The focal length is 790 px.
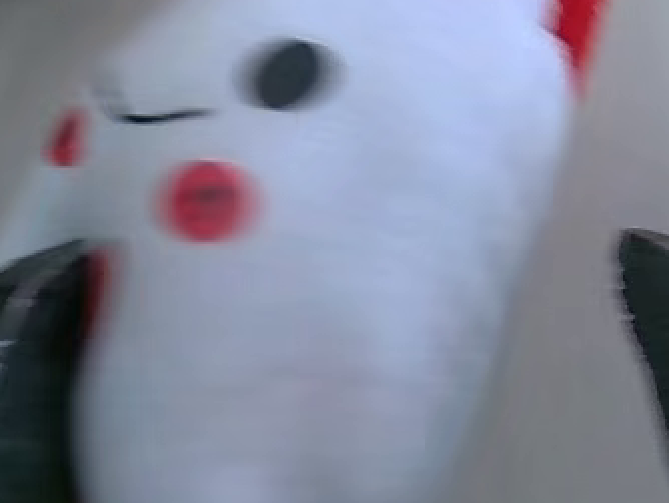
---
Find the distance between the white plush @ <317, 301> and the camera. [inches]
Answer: 3.2
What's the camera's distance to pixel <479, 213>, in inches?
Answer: 3.9
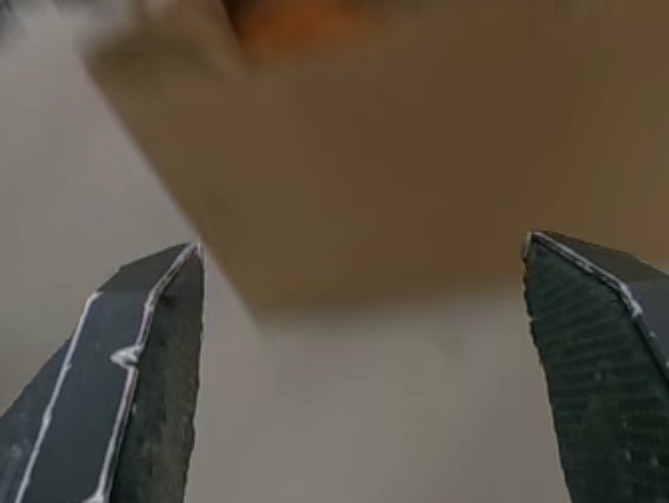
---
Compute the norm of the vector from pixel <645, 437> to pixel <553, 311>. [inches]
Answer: 1.0
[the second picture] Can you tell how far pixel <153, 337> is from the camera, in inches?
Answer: 2.9
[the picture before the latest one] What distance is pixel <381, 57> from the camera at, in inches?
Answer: 4.0
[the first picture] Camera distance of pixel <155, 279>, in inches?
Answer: 3.3
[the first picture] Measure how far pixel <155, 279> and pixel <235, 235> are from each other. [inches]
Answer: 0.4
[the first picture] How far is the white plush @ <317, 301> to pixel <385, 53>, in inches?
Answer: 1.5
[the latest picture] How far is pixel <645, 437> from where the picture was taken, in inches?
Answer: 2.8
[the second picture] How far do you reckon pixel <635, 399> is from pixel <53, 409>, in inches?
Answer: 2.0
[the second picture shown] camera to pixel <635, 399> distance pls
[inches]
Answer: 2.9
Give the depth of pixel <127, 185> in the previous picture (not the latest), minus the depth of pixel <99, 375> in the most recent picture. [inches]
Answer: 1.1
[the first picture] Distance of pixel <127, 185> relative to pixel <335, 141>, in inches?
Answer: 1.0
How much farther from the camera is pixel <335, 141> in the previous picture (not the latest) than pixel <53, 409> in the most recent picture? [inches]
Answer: 1.1
